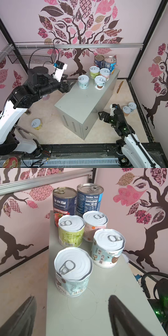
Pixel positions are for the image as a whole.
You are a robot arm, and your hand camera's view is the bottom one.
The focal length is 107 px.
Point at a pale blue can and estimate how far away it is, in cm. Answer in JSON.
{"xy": [72, 271], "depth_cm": 19.4}
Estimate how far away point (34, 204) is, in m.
0.597
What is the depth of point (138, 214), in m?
0.624
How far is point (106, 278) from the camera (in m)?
0.254
